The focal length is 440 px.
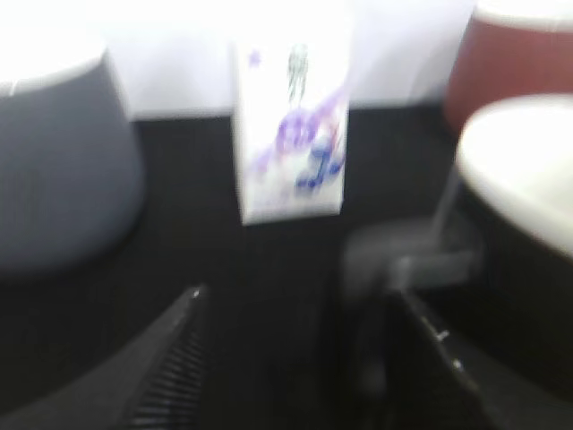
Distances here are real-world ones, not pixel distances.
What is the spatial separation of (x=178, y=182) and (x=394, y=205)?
12.5 cm

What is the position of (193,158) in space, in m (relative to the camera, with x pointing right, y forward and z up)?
(-0.061, 0.287, 0.027)

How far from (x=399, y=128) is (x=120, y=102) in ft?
0.672

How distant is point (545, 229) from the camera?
8.6 cm

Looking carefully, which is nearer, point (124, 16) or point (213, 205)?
point (213, 205)

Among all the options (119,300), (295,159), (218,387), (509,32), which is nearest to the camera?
(218,387)

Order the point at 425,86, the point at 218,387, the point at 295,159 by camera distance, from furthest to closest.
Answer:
the point at 425,86 → the point at 295,159 → the point at 218,387

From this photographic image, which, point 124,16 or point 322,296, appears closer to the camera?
point 322,296

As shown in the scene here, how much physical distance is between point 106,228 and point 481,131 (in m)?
0.156

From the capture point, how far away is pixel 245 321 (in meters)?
0.168

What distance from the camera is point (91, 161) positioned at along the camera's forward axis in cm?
18.1

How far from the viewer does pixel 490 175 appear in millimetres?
104

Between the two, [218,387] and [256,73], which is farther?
[256,73]

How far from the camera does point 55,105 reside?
16.5 centimetres

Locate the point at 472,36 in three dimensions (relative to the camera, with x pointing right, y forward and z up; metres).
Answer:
(0.123, 0.294, 0.108)

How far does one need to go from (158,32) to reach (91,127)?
0.587 feet

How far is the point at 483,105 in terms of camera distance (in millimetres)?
289

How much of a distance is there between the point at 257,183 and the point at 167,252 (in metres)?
0.055

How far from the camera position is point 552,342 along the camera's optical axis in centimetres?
8.8

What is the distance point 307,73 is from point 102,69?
0.089m

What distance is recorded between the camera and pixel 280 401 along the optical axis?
140 millimetres

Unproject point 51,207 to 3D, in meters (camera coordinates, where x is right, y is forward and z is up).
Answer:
(-0.093, 0.175, -0.003)

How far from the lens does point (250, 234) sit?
21.6 centimetres
